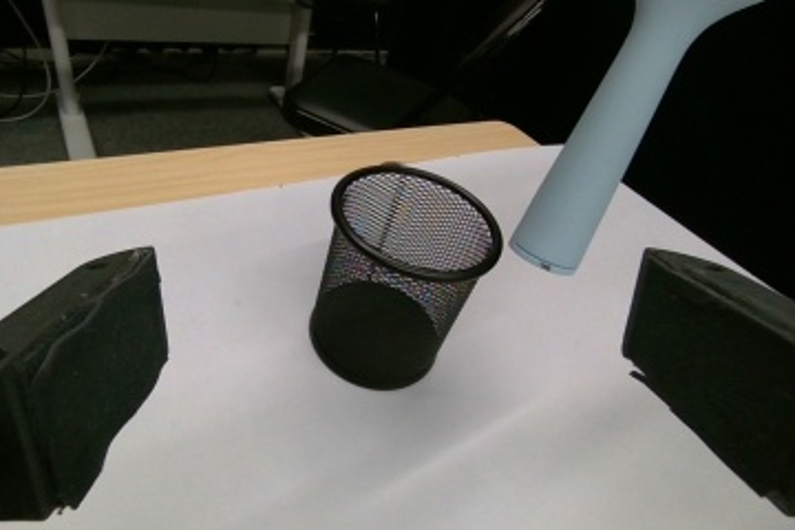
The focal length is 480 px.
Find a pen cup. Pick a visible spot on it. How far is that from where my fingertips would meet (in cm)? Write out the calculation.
Where the fingertips would meet: at (406, 273), depth ≈ 11.2 cm
Pen cup: at (414, 248), depth ≈ 30.1 cm
Forward = object depth − fingertip depth = 30.1 − 11.2 = 18.9 cm
Right of the fingertips ≈ 2.1 cm
Down from the fingertips ≈ -1.3 cm
Straight-line distance = √(forward² + right² + down²) = √(18.9² + 2.1² + (-1.3)²) = 19.1 cm
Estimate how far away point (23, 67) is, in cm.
161.2
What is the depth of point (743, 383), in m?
0.069
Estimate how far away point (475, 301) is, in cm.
35.4
